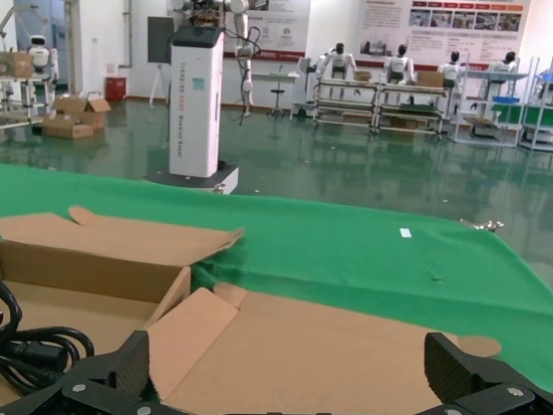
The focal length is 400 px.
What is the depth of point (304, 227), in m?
0.70
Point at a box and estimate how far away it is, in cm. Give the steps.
Position in the image: (428, 79)
Edge pixels: (418, 79), (443, 79)
Size in pixels = 443 - 418 = 25 px
Physical size ≈ 35.4 cm
Depth = focal length * physical size / size in pixels = 400 * 35.4 / 25 = 566.4 cm
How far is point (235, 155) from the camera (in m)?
4.43
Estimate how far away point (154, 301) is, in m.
0.47
